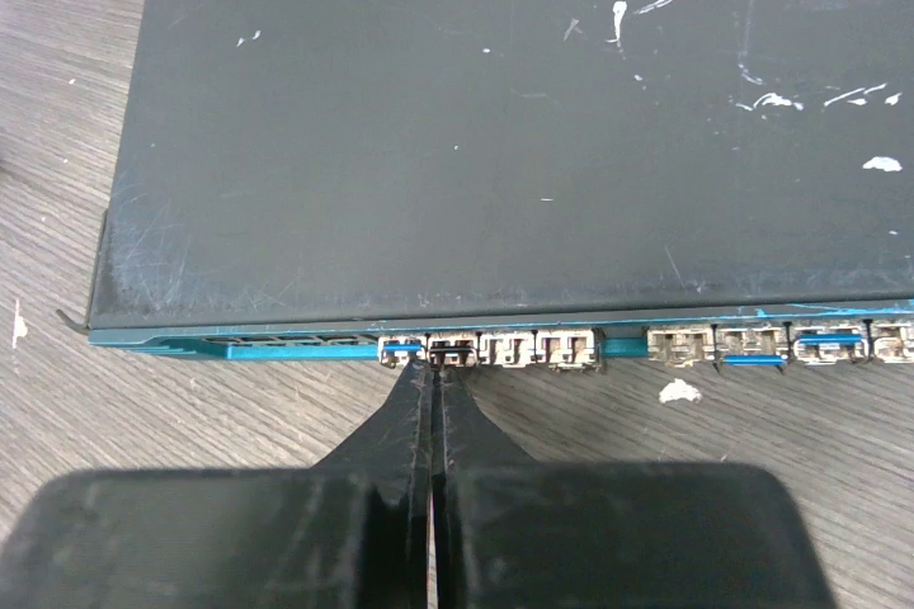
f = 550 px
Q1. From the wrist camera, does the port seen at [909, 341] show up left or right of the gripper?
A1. Right

